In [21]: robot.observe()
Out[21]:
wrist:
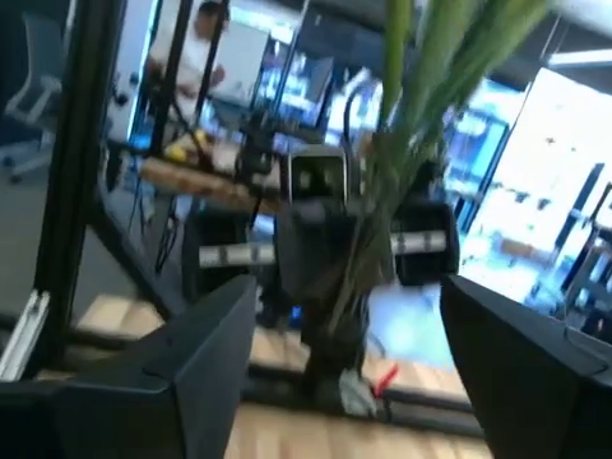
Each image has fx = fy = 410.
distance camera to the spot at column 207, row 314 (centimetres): 8.1
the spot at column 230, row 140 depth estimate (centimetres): 177.5
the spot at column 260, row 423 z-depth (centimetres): 54.7
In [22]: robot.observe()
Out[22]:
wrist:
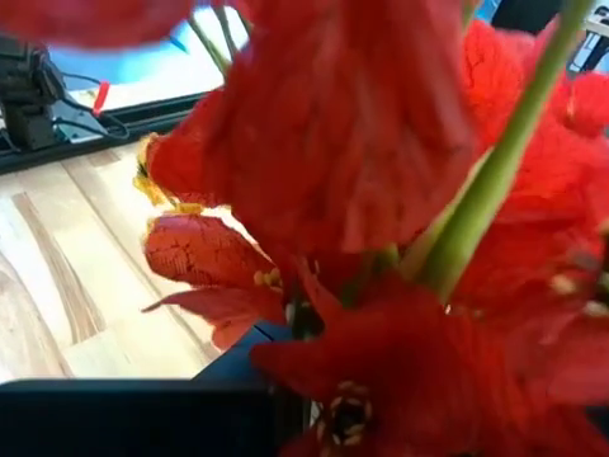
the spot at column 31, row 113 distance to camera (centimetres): 50.2
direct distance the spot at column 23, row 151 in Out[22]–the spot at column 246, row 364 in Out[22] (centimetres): 59.9
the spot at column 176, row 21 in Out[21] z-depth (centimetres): 149.2
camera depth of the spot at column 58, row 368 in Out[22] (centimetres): 35.1
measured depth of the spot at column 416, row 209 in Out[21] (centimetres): 28.4
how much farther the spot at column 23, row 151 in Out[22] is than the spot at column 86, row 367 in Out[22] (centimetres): 17.1
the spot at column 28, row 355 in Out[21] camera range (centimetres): 47.4
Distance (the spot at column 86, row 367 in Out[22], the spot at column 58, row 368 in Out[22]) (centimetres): 2.2
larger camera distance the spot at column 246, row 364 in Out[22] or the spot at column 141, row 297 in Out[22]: spot at column 141, row 297 in Out[22]
